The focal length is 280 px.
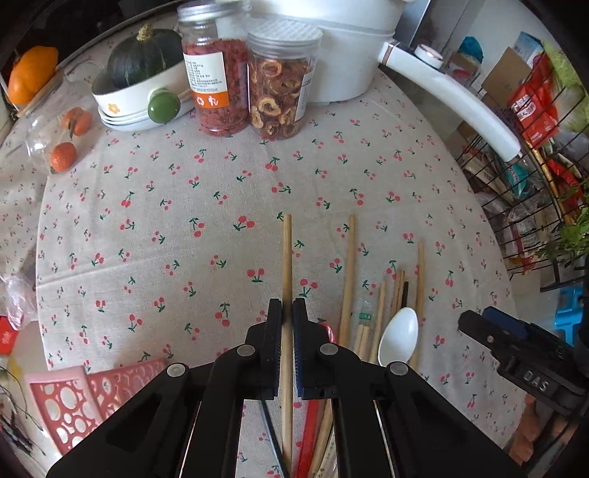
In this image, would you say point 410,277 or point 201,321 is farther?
point 410,277

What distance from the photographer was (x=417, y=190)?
0.721 feet

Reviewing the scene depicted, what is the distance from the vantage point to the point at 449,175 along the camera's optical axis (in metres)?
0.24

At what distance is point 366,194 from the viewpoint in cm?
21.0

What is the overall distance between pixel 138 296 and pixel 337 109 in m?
0.30

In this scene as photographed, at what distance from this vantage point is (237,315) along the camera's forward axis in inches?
6.57

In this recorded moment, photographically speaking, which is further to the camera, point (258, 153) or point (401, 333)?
point (258, 153)

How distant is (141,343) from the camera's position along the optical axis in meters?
0.15

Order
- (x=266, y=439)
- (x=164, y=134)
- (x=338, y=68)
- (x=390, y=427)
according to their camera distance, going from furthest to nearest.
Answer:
1. (x=164, y=134)
2. (x=338, y=68)
3. (x=266, y=439)
4. (x=390, y=427)

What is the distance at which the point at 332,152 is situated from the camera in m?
0.22

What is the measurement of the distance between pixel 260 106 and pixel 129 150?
0.16 m

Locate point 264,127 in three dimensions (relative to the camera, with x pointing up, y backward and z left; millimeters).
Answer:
(122, -203, 23)

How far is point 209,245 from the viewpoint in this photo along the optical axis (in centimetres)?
18.0

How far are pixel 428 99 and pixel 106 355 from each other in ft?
4.22

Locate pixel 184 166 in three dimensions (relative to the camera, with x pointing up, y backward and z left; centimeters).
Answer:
(8.2, -19.9, 10.2)

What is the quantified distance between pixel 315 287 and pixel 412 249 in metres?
0.11

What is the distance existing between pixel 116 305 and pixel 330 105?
1.064ft

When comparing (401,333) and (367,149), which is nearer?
(401,333)

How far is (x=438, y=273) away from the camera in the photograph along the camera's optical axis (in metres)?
0.19

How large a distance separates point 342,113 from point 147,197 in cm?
24.4

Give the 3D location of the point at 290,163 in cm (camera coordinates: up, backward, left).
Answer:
(8.3, -21.1, -0.3)

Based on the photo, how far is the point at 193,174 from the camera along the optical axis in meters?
0.20

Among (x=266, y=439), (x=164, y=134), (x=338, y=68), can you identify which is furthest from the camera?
(x=164, y=134)
